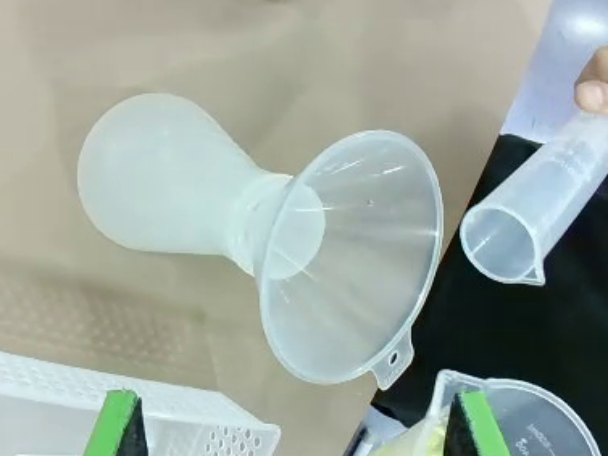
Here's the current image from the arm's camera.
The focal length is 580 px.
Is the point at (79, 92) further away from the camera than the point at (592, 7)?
No.
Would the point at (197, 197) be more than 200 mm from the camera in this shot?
Yes.
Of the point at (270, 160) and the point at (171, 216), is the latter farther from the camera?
No.
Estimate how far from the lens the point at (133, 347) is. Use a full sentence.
Along the camera's viewing axis, the point at (133, 347) is 410 mm out.
